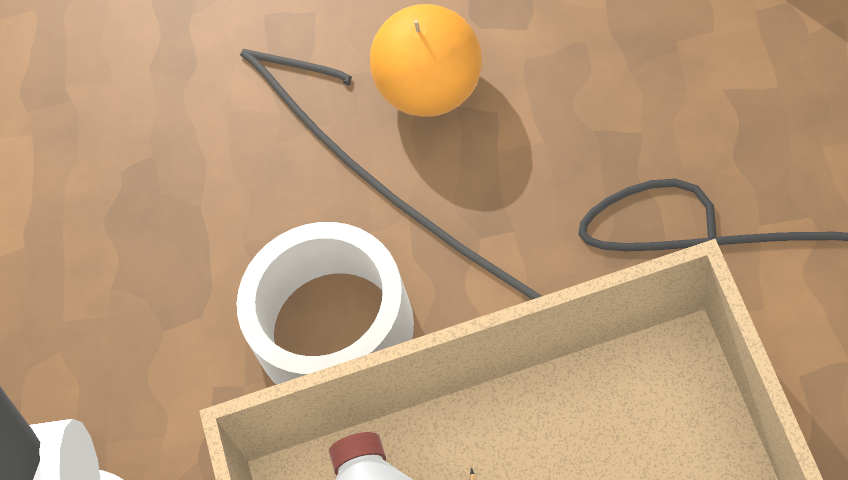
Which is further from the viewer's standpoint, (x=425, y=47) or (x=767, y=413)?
(x=425, y=47)

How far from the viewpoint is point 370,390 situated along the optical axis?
863mm

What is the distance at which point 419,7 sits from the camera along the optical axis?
96.1 cm

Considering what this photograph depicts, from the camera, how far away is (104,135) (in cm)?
102.4

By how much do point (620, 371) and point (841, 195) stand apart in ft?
0.58

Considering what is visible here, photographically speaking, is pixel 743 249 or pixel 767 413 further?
pixel 743 249

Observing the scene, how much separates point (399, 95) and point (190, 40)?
18.0 centimetres

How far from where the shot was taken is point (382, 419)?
899 millimetres

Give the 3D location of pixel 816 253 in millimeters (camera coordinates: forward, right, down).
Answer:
(911, 234, 8)

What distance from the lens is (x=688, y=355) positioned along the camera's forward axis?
0.89 metres

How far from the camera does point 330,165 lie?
98.8 centimetres

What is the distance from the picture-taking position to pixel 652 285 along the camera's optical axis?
0.85 m

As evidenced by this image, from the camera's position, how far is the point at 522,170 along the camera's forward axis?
966 mm

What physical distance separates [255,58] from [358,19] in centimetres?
7.5

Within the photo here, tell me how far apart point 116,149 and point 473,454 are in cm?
32.7

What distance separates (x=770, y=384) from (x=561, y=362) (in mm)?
142

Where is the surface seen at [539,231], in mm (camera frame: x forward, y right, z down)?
(945, 72, -5)

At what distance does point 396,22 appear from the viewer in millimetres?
955

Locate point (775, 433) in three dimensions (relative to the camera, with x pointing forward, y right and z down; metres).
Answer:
(0.813, 0.187, 0.103)

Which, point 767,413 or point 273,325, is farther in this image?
point 273,325

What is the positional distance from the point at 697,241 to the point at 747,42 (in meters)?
0.15
